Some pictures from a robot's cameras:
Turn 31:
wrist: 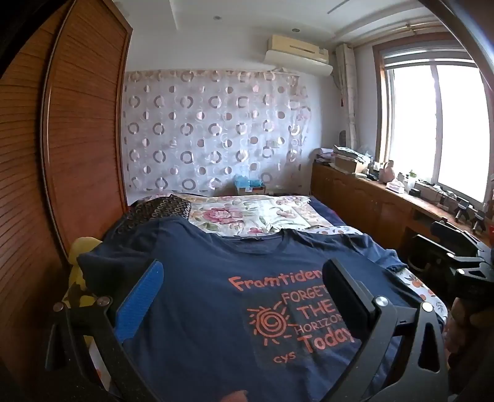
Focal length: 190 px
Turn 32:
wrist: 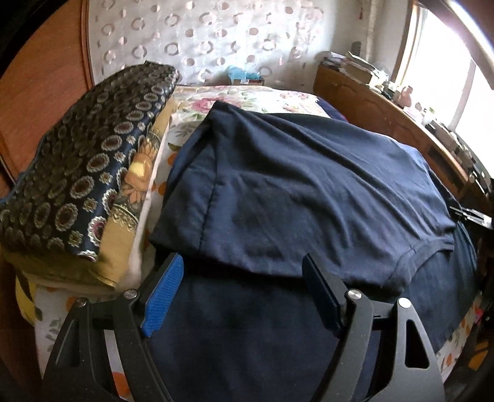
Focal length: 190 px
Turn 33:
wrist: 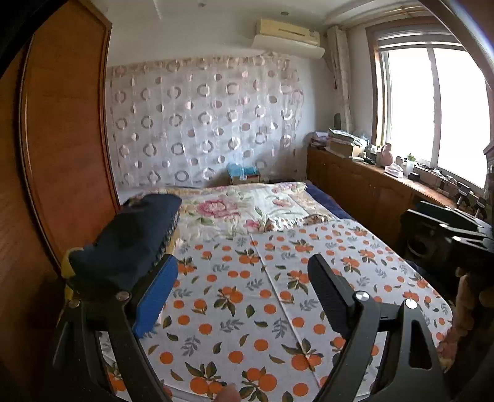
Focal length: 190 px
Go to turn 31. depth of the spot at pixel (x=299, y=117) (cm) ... 203
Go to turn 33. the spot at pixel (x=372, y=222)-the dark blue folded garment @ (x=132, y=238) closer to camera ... dark blue folded garment @ (x=132, y=238)
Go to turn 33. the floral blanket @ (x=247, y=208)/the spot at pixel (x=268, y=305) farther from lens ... floral blanket @ (x=247, y=208)
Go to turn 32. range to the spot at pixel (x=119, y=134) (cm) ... 11
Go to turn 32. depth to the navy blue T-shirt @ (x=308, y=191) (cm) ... 17
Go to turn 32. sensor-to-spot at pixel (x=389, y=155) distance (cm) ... 27
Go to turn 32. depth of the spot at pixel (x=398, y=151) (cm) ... 28
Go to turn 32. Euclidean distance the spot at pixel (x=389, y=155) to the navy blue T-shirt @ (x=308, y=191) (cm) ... 25
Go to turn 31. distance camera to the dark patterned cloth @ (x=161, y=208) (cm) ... 44
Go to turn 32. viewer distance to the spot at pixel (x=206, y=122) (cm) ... 22
